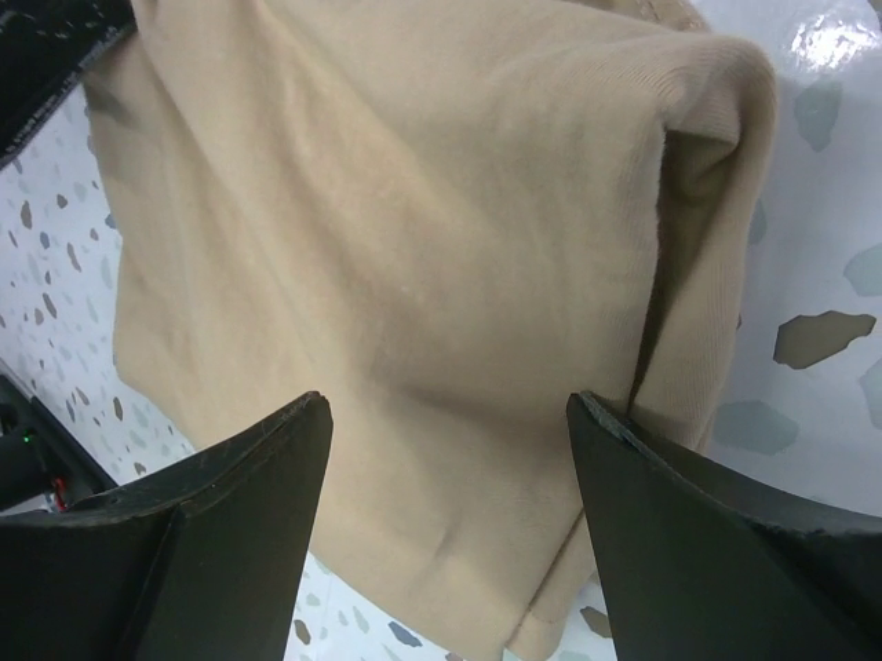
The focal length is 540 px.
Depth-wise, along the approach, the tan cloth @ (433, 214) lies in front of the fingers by 5 centimeters.
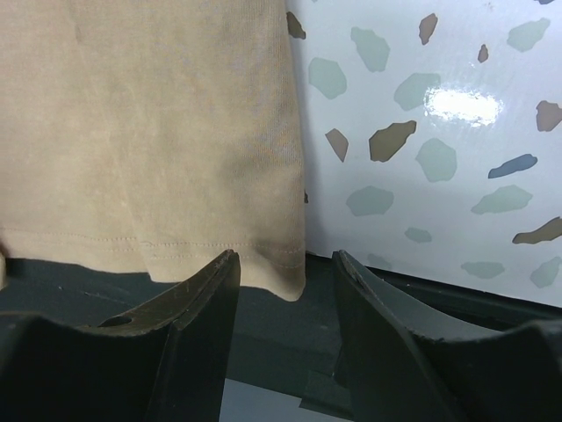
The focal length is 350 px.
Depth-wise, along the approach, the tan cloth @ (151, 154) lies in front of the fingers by 4 centimeters.
